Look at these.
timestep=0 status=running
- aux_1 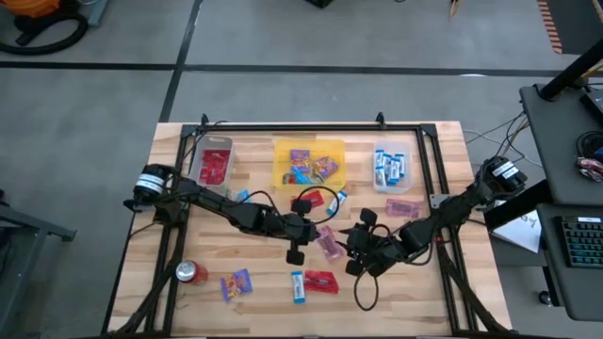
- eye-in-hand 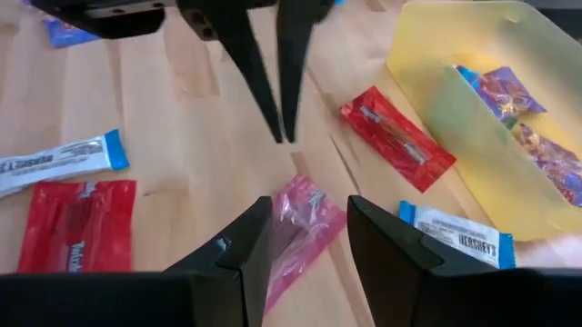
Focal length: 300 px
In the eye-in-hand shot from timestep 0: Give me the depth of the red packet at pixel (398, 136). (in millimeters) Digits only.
281
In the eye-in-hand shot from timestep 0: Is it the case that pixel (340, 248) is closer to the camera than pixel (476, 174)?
Yep.
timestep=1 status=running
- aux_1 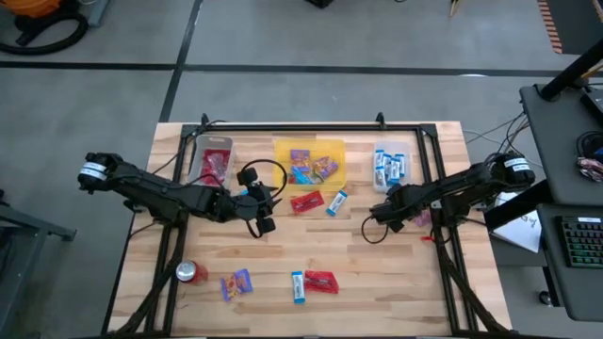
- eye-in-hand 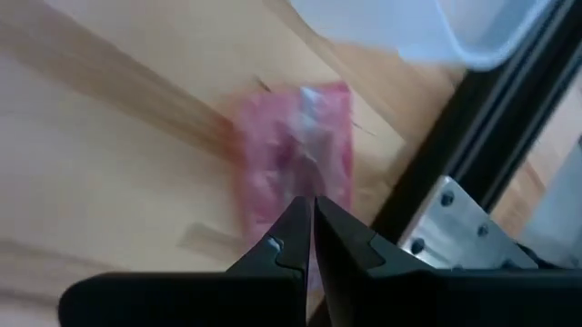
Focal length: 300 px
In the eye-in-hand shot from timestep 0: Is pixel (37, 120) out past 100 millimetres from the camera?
Yep.
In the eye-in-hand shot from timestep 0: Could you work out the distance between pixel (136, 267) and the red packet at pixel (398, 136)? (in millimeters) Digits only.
240
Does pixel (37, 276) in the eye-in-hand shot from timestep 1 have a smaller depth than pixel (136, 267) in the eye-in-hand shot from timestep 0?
Yep.
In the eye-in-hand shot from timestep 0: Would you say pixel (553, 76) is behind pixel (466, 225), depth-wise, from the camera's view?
Yep.
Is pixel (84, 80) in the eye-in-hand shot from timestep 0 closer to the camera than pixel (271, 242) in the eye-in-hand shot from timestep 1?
Nope.
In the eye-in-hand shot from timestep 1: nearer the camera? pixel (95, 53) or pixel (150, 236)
pixel (95, 53)
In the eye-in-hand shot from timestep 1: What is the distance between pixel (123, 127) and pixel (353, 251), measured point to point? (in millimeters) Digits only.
88
